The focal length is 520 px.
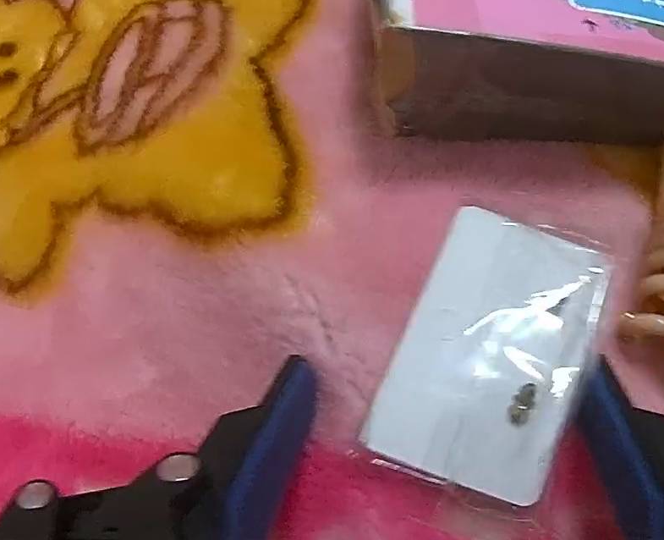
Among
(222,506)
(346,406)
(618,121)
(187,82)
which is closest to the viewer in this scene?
(222,506)

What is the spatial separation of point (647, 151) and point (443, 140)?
7.1 centimetres

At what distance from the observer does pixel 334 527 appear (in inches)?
4.11

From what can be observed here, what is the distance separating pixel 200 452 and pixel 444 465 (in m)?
0.050

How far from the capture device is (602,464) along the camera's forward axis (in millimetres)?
89

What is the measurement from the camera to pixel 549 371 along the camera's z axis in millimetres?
106

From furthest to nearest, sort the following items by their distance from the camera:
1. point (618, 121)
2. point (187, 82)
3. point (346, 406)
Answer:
1. point (187, 82)
2. point (618, 121)
3. point (346, 406)

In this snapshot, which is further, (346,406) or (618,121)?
(618,121)

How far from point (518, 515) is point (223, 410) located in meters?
0.071

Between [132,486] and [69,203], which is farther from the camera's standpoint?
[69,203]

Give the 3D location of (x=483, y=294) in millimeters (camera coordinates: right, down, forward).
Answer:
(35, 6, 119)

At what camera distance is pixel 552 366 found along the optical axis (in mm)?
106

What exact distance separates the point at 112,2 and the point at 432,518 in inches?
9.47

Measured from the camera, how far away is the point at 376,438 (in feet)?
0.361

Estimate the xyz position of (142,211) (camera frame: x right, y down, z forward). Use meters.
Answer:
(-0.056, -0.016, 0.146)

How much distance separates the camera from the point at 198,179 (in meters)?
0.149

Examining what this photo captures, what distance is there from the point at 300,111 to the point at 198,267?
0.204 feet

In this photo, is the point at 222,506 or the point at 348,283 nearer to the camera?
the point at 222,506

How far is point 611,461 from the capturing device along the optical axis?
8.4 centimetres

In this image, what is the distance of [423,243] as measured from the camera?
0.135m

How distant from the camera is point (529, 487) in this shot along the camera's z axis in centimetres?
9.6

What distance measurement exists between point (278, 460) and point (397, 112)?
0.100m

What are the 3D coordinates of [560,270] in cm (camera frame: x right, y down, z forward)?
(5.5, 0.0, 11.7)
